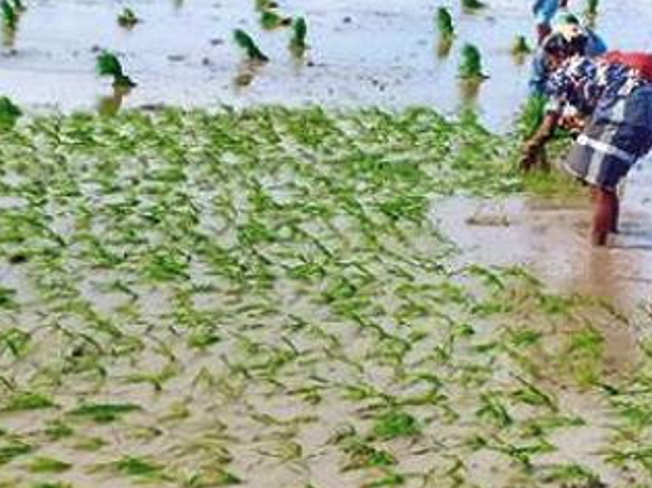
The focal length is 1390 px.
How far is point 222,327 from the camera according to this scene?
22.7ft

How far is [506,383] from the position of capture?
251 inches

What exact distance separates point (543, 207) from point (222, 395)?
381cm

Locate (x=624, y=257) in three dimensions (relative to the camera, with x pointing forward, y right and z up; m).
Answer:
(8.27, 1.79, -0.08)

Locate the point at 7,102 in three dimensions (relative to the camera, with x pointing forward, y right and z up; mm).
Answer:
(11733, -2583, 1146)

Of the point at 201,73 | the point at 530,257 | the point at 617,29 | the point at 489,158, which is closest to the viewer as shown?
the point at 530,257

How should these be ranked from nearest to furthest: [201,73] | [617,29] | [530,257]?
[530,257]
[201,73]
[617,29]

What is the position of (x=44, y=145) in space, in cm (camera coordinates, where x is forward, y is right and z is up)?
(1064, -208, 72)

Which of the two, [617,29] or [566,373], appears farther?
[617,29]

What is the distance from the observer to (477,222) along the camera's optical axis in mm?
8934

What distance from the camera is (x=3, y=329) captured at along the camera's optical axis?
6833 mm

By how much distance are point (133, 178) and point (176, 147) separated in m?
1.02

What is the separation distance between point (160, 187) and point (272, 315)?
8.58 feet

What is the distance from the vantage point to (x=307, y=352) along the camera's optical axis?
21.8ft

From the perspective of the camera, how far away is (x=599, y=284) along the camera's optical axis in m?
7.79

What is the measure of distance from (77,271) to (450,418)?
262 cm

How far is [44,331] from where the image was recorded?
268 inches

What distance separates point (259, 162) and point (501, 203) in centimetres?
192

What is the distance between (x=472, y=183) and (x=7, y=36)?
8407mm

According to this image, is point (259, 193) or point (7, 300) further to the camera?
point (259, 193)

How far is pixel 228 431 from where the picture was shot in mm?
5744

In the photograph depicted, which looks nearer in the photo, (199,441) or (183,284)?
(199,441)

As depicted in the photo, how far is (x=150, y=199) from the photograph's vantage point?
30.1ft
